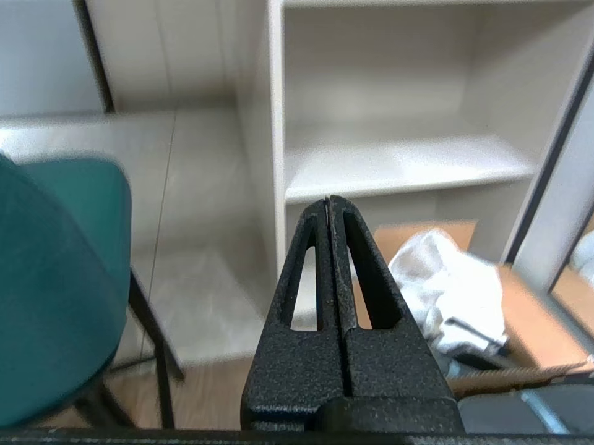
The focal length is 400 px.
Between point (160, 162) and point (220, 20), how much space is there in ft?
3.070

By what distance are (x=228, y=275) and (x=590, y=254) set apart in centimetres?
98.6

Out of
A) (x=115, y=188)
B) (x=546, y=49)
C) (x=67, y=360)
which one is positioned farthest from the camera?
(x=546, y=49)

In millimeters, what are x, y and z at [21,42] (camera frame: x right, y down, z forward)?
(-1408, -923, 2016)

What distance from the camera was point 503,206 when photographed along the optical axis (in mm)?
981

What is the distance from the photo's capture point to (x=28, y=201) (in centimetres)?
22.9

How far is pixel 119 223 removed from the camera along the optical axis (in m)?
0.464

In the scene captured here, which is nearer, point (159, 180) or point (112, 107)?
point (159, 180)

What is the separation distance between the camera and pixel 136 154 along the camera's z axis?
191.0 centimetres

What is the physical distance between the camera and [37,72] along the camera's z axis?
6.940 feet

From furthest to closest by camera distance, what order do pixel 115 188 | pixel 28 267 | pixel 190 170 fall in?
pixel 190 170, pixel 115 188, pixel 28 267

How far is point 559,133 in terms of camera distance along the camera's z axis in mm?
815

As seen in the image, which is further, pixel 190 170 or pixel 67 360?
pixel 190 170

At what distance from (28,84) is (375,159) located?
215.4cm

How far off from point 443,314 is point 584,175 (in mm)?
395

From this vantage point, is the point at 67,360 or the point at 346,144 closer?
the point at 67,360

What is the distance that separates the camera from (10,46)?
79.47 inches

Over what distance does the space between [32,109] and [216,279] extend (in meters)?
1.790

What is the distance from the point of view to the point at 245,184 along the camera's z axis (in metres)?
1.681

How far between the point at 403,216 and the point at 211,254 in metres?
0.656

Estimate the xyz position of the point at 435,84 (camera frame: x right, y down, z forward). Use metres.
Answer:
(0.372, -0.371, 1.065)

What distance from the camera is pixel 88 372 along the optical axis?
353 mm

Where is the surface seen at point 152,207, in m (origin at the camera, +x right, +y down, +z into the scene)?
(-0.564, -0.057, 1.552)
